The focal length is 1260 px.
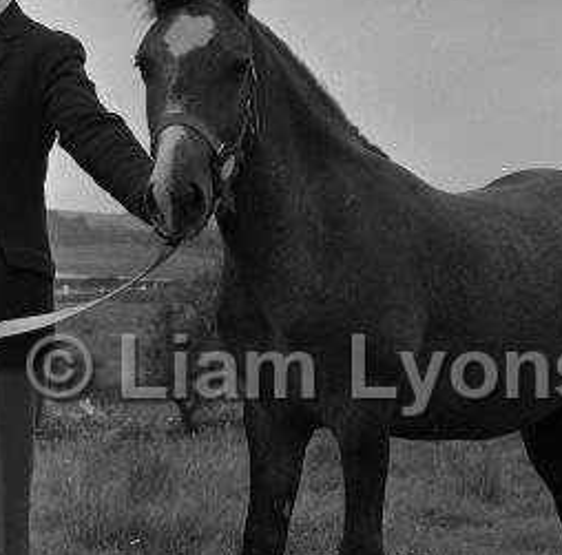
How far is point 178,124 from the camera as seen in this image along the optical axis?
11.8 feet

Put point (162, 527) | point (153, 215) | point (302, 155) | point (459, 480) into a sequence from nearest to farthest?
point (153, 215) → point (302, 155) → point (162, 527) → point (459, 480)

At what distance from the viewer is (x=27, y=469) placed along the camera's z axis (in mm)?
4387

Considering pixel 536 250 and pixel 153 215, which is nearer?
pixel 153 215

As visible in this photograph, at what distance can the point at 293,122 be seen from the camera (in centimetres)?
421

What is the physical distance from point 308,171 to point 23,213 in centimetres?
99

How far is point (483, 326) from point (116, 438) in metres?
6.38

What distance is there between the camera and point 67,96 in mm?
4298

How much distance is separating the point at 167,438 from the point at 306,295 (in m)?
6.52

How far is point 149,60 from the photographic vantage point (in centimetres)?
380

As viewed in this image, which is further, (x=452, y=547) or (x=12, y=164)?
(x=452, y=547)

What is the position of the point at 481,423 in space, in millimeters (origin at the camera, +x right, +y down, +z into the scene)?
(763, 556, 4749)

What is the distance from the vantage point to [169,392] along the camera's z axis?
1164 cm

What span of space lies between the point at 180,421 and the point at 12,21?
307 inches

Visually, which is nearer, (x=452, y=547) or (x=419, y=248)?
(x=419, y=248)

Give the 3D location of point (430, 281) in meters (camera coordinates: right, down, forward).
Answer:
(0.53, 0.02, 4.43)

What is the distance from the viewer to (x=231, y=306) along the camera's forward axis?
4257 mm

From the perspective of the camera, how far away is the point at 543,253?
506cm

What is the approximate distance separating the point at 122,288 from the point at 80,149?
20.0 inches

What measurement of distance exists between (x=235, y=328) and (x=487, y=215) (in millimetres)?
1251

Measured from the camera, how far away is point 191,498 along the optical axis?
7661mm

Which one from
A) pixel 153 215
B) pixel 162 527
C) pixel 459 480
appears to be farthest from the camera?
pixel 459 480

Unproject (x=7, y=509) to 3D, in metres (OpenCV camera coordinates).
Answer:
(-0.95, 0.80, 4.34)
